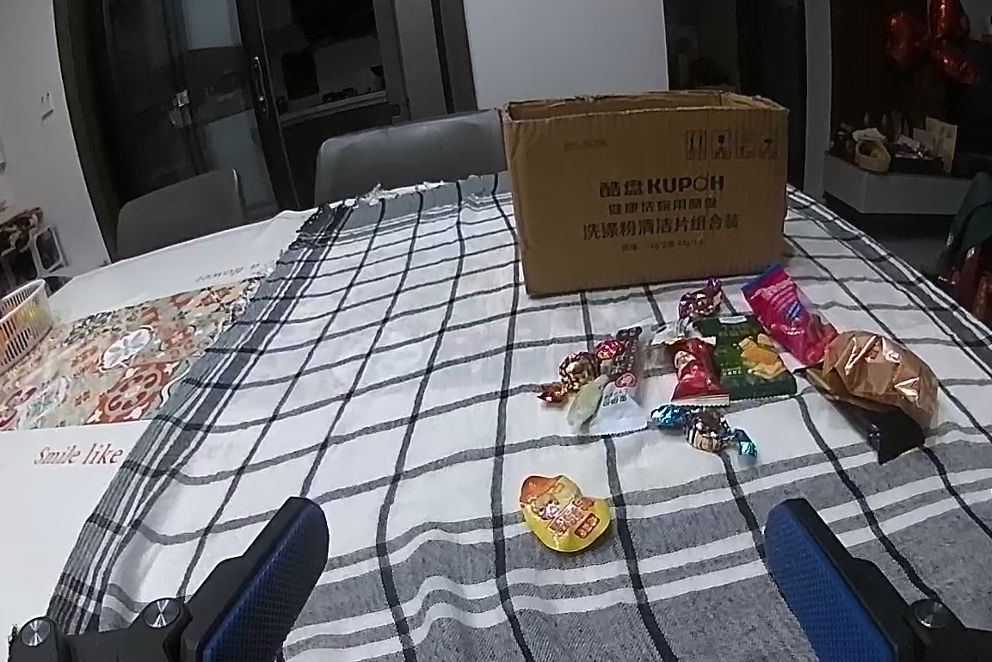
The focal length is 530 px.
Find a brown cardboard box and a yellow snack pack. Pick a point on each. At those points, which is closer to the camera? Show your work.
Brown cardboard box: at (640, 188), depth ≈ 39.9 cm
Yellow snack pack: at (563, 518), depth ≈ 23.7 cm
Compare the depths: 23.7 < 39.9
Closer to the camera: yellow snack pack
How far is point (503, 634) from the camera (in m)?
0.199
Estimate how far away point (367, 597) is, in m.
0.222
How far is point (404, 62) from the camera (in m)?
1.561
